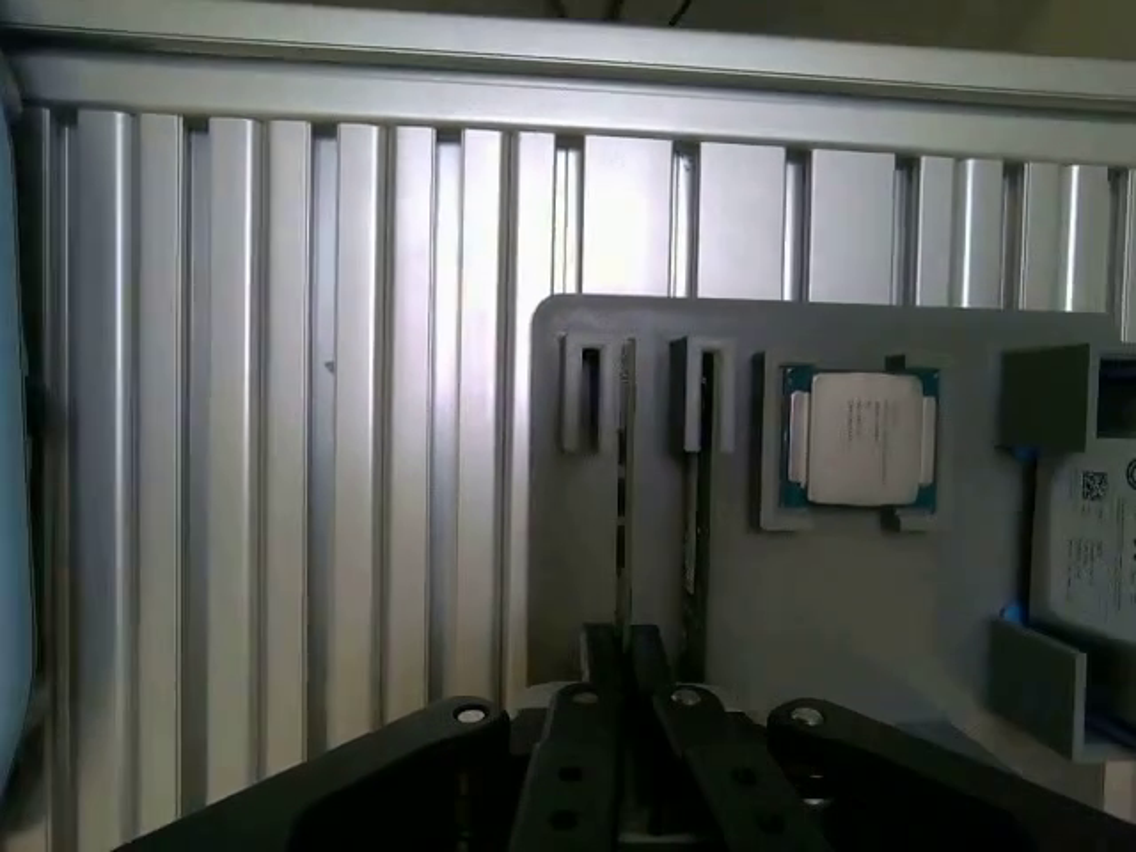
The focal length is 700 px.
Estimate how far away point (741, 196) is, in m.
0.238
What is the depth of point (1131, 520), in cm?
19.9
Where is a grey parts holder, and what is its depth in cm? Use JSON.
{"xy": [854, 611], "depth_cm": 23.7}
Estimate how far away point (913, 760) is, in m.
0.088
